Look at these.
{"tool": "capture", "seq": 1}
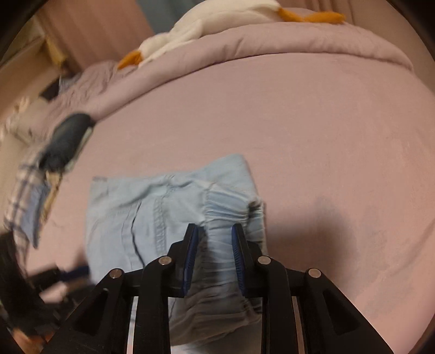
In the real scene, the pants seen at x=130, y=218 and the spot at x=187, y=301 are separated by 9.0 centimetres, point to point.
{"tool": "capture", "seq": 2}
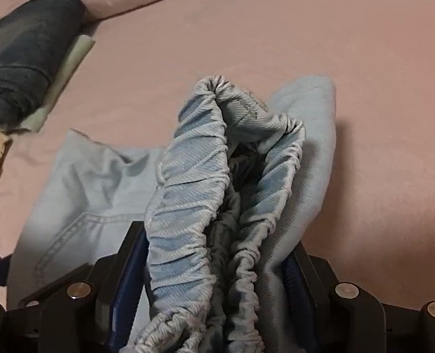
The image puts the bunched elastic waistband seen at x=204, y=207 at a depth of 9.2 centimetres.
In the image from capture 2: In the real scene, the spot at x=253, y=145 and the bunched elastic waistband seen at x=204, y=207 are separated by 3.7 centimetres, point to point.
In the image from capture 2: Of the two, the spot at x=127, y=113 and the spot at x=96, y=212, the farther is the spot at x=127, y=113.
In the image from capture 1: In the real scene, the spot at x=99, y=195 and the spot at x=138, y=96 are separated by 37.3 centimetres, point to point.
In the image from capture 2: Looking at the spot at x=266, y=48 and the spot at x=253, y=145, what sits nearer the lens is the spot at x=253, y=145.
